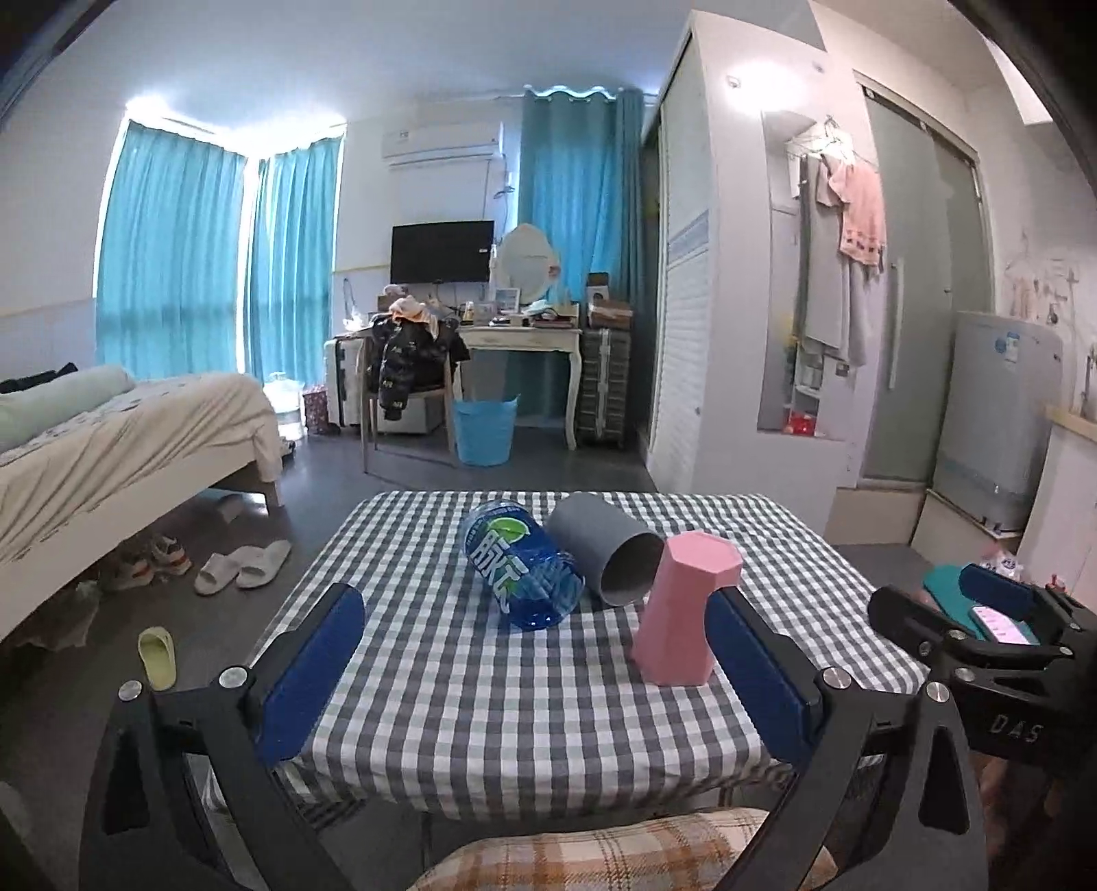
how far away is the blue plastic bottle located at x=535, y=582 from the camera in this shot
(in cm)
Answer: 29.2 centimetres
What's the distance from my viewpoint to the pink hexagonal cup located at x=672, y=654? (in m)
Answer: 0.247 metres
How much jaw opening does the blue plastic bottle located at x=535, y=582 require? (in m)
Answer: 0.060 metres
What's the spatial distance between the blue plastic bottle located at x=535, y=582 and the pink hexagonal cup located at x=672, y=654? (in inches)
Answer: 4.2 inches
